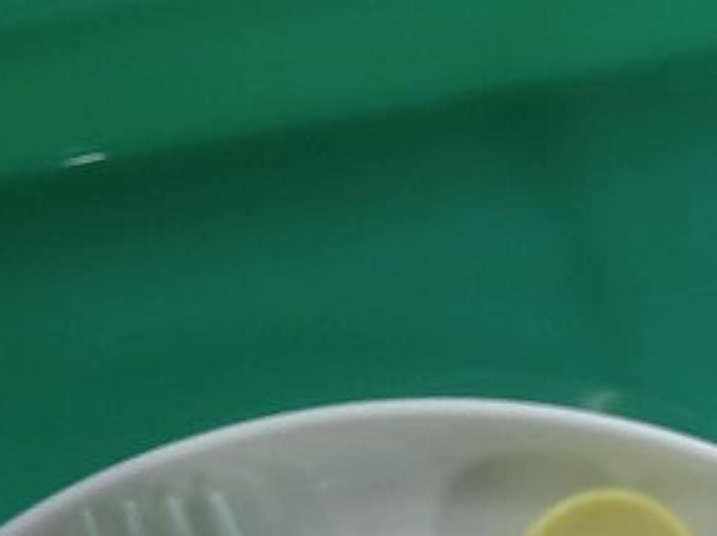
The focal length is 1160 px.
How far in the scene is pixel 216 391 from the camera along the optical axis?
0.524 feet

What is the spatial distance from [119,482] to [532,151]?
0.067m

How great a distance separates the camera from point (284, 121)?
15.7 centimetres

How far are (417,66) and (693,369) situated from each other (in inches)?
2.10

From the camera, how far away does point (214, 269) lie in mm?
160

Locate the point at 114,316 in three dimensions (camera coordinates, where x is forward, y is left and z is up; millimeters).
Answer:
(161, 33, -7)

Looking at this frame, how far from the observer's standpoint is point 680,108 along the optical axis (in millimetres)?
151

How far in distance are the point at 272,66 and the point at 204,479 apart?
5.1 centimetres

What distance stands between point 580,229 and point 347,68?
36 millimetres

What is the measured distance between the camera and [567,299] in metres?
0.154

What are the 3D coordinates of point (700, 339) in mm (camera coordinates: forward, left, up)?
(151, -45, -9)

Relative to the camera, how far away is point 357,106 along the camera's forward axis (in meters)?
0.155

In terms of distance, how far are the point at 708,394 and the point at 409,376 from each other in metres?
0.040

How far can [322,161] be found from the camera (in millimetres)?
158

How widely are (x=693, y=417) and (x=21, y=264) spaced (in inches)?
3.64

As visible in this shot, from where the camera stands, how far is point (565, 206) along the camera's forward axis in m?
0.154

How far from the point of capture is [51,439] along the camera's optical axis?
0.163m

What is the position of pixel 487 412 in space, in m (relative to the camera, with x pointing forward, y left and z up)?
(0.139, -0.015, -0.017)
